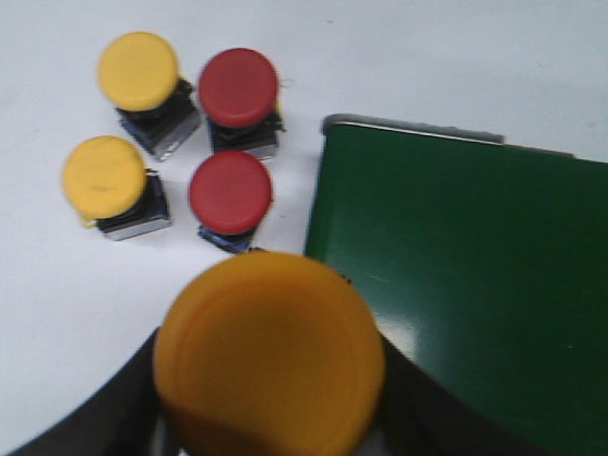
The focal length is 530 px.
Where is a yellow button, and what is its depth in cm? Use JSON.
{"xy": [270, 369], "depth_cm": 9.0}
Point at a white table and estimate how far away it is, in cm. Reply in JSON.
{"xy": [9, 304], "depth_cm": 30.6}
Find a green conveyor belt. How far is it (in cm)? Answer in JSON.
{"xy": [466, 284], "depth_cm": 23.3}
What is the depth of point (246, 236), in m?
0.274
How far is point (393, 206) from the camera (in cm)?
24.0
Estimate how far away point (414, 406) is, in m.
0.084
